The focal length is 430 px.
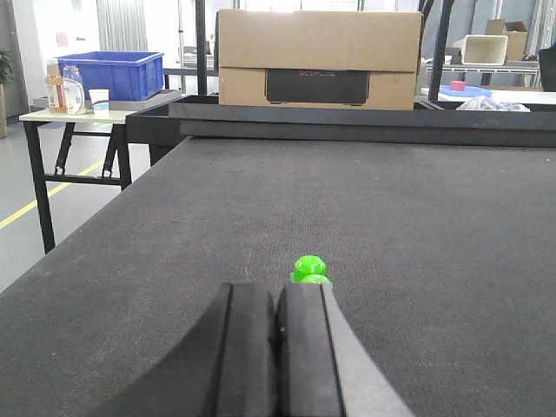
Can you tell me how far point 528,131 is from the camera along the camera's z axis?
101.7cm

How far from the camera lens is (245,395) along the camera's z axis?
7.3cm

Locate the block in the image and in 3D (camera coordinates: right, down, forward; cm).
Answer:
[309,268], at (3.3, 6.2, 34.1)

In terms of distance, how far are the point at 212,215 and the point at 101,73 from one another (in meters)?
1.231

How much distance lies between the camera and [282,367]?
80 mm

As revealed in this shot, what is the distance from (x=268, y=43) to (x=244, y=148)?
247 millimetres

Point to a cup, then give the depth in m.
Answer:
(100, 101), 1.520 m

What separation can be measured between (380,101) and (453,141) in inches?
7.88

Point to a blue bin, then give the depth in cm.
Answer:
(113,74), 159.1 cm

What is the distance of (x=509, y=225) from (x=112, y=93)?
143.8cm

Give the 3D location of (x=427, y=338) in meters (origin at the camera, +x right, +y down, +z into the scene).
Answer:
(0.132, 0.123, 0.356)

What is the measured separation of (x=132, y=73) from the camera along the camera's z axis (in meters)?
1.584

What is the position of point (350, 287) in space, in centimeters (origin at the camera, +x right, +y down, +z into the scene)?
(8.2, 9.7, 42.7)

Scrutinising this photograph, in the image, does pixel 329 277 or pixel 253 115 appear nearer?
pixel 329 277

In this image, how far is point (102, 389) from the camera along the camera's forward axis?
0.982ft

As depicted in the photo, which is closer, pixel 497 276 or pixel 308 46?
pixel 497 276

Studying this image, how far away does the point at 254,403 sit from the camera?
0.237 feet

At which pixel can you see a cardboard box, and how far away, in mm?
(316, 56), 979 mm

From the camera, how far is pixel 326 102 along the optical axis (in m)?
1.015

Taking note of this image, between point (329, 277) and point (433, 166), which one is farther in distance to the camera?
point (433, 166)

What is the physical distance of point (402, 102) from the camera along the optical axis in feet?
3.293
